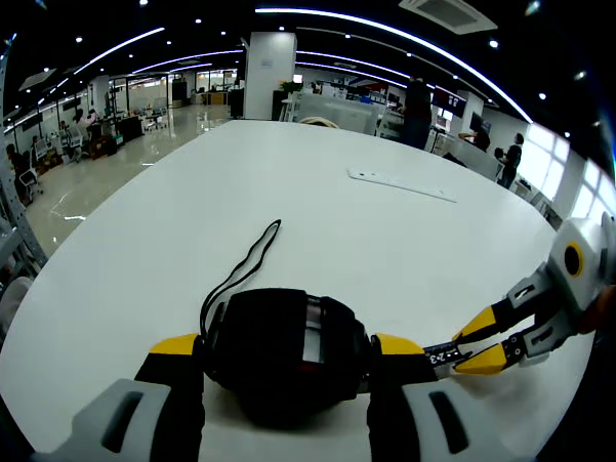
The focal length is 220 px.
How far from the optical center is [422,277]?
0.751ft

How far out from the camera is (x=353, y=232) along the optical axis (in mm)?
280

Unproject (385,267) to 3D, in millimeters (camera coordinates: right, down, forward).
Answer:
(89, 42, 234)

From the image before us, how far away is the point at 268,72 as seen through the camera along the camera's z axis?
4078 millimetres

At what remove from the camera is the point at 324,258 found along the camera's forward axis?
0.232m

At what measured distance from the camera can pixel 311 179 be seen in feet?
1.290

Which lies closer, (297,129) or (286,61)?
(297,129)

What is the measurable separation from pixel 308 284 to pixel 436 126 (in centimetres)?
382.3

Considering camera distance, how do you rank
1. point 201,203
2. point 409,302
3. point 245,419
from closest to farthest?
1. point 245,419
2. point 409,302
3. point 201,203

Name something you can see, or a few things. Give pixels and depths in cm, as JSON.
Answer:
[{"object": "tape measure", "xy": [285, 323], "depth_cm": 7.9}]

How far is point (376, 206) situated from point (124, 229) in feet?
1.272

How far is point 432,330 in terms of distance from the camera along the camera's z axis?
0.171 metres

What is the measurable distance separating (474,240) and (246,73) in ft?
18.494

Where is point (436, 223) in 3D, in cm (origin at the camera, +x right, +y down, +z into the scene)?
(23.1, -1.4, 34.0)

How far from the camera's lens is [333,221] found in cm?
29.2

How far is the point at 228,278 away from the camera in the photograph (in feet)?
0.605

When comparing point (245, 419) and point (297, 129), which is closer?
point (245, 419)

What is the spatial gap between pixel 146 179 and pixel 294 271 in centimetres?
35.7
